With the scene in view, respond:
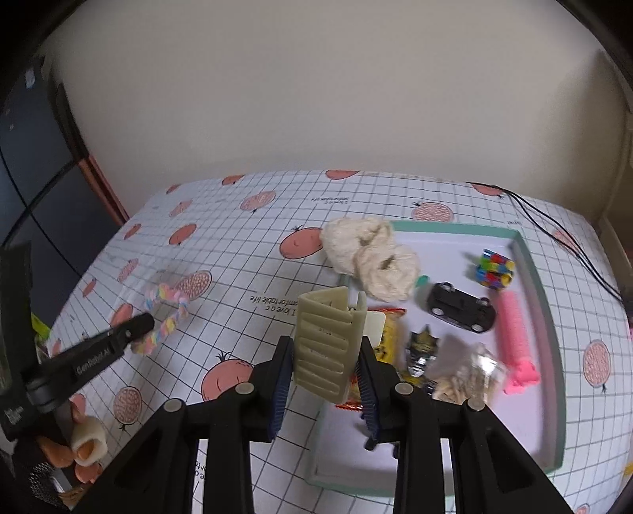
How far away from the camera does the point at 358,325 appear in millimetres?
99

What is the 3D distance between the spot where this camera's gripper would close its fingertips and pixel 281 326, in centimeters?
14.6

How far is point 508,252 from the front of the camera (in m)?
0.26

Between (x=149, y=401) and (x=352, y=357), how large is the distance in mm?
294

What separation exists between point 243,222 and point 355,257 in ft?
0.86

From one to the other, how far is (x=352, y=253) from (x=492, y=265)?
15.7cm

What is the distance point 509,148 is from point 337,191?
36.0cm

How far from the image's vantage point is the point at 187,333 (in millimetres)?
287

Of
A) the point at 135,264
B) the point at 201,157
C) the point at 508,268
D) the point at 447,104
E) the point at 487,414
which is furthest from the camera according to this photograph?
the point at 201,157

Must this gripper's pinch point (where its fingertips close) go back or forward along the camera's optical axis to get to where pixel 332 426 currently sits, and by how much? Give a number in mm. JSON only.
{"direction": "forward", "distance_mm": 59}

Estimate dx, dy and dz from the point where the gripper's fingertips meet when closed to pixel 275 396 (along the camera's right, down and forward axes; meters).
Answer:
(-0.016, 0.003, -0.055)

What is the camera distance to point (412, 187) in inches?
15.28

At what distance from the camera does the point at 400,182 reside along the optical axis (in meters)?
0.40

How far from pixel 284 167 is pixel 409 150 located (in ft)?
1.00

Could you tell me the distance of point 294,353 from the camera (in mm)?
113

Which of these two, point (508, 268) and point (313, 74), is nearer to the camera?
point (508, 268)

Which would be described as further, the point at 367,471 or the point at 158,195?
the point at 158,195

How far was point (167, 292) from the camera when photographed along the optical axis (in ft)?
0.62

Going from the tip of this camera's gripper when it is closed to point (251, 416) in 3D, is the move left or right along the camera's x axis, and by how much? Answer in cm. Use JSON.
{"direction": "left", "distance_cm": 2.3}

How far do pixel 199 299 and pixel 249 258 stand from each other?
9.6 cm

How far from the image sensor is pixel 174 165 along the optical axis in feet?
2.34

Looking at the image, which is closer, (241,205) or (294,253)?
(294,253)

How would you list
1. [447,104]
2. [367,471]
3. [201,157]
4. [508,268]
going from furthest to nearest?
[201,157], [447,104], [508,268], [367,471]

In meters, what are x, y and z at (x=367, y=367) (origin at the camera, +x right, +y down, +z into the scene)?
(0.018, 0.034, 0.090)

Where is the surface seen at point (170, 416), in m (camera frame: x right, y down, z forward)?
(-0.047, 0.043, 0.056)

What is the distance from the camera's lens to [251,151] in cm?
55.3

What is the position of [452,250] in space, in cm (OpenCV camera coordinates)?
(17.0, -3.7, 28.1)
